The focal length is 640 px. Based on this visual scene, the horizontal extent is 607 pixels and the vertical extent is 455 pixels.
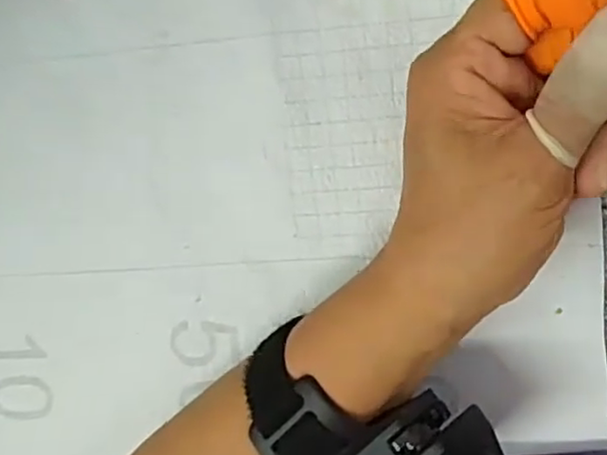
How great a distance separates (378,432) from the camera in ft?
0.801

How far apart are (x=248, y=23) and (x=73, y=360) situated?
0.184 meters

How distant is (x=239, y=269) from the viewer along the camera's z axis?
31.4cm

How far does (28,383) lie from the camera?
0.367m

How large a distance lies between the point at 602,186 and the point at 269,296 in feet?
0.565

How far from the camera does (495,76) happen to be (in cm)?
18.1

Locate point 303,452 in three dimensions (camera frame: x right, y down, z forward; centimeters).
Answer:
(0.4, 7.6, 23.4)

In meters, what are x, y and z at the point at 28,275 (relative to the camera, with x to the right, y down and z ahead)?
(-0.123, 0.021, 0.357)

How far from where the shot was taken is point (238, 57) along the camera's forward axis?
0.290 m

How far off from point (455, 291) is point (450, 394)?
0.095 metres

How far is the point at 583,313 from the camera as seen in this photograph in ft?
0.838

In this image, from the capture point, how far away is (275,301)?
1.012 ft

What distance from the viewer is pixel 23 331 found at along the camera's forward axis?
36.3 centimetres

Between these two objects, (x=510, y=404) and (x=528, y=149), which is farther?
(x=510, y=404)

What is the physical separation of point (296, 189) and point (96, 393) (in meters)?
0.143

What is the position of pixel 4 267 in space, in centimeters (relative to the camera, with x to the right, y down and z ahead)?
(-13.5, 1.6, 36.0)

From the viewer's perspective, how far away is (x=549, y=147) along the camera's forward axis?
6.48 inches

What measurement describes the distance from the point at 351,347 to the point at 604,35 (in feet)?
0.431

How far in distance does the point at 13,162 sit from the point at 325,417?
0.673 feet
